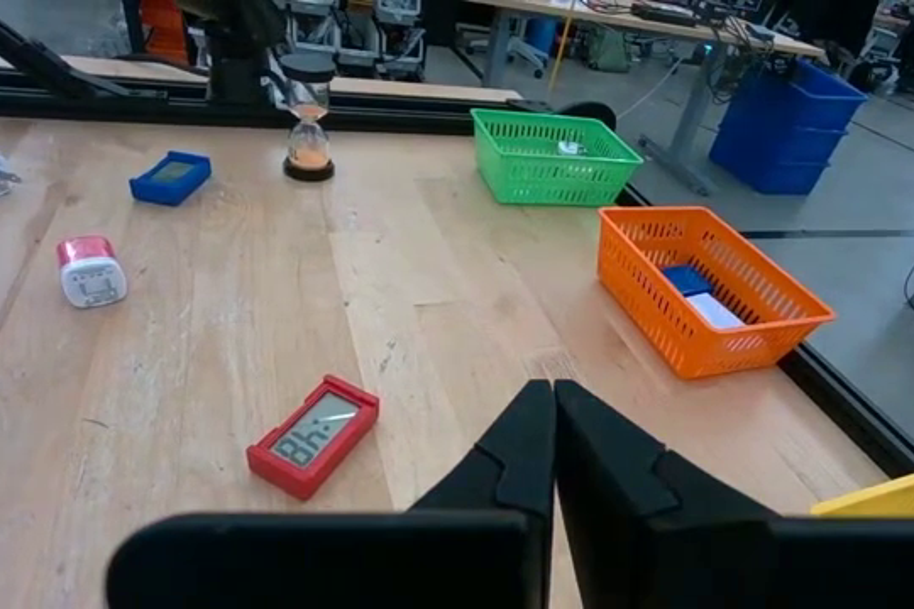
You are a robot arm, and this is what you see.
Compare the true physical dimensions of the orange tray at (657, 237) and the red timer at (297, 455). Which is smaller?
The red timer.
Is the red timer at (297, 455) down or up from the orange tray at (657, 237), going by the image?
Down.
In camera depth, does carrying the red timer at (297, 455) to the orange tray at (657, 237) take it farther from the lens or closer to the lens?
Farther.
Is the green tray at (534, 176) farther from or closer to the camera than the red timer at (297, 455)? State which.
Farther.
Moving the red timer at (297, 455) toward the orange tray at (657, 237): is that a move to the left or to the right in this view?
Right.
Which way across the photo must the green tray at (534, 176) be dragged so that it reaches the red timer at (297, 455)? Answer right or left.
Left.
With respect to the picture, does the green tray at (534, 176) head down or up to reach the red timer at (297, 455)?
Down.
